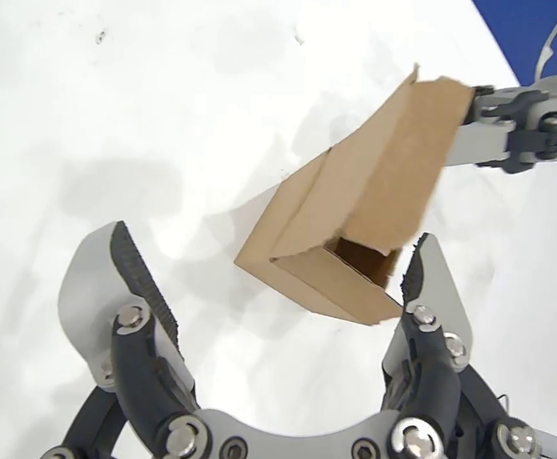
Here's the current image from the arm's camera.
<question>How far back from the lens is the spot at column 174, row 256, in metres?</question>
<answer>0.222 m</answer>
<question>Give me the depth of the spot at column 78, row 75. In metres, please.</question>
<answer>0.208 m</answer>
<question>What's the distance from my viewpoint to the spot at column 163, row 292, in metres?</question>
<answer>0.217 m</answer>
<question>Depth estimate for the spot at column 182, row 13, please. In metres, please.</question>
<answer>0.241 m</answer>
